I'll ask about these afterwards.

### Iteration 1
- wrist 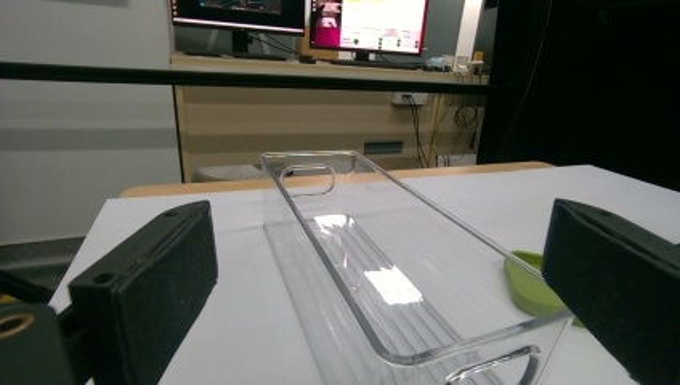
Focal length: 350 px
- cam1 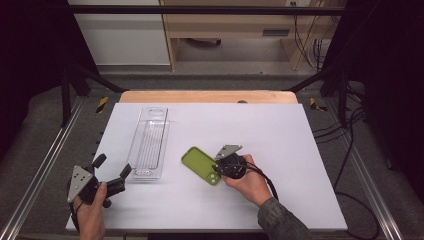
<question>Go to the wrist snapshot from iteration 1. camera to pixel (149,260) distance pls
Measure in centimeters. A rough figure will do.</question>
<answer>6</answer>
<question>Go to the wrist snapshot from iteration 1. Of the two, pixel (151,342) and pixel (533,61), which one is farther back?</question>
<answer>pixel (533,61)</answer>

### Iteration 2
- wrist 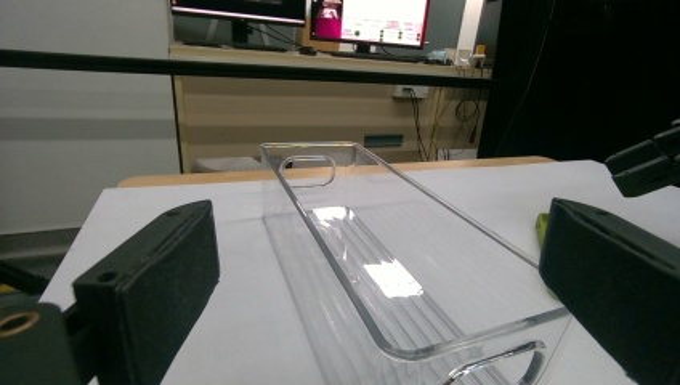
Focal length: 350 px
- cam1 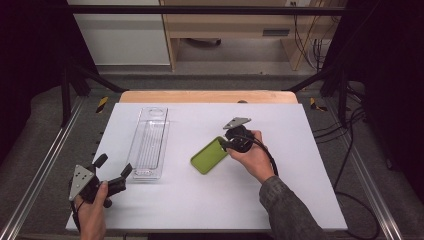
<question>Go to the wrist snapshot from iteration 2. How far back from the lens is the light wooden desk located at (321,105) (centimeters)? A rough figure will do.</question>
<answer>156</answer>

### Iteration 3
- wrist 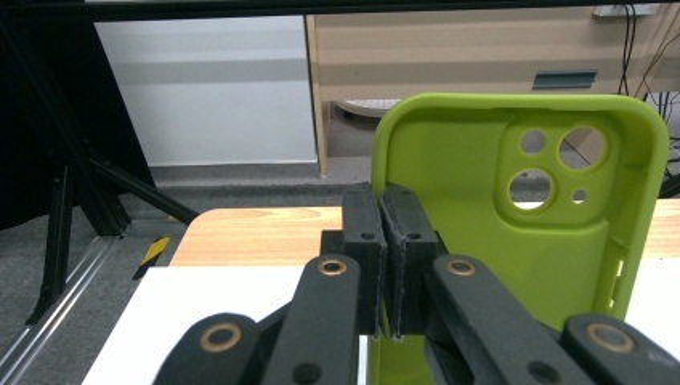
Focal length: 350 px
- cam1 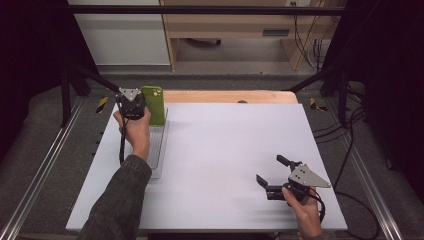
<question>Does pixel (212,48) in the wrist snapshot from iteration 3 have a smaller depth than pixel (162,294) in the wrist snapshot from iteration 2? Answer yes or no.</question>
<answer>No</answer>
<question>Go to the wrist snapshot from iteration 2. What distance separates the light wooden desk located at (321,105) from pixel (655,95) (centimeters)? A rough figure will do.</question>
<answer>120</answer>
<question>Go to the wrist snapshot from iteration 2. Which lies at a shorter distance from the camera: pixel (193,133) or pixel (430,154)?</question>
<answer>pixel (193,133)</answer>
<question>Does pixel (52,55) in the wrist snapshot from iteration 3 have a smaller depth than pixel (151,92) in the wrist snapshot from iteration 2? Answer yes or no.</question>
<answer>Yes</answer>
